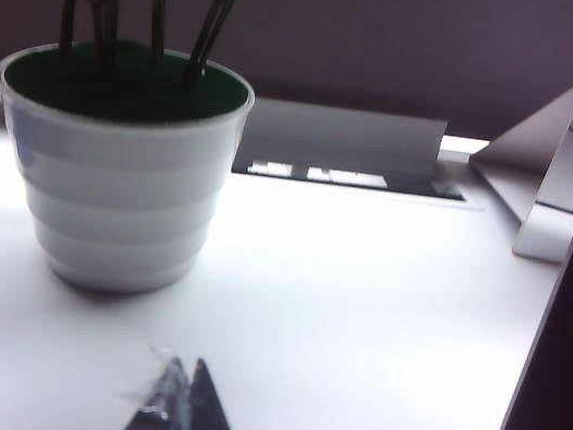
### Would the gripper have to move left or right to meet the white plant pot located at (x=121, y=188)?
Left

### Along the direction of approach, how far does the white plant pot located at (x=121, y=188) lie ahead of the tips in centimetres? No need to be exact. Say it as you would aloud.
Eighteen centimetres

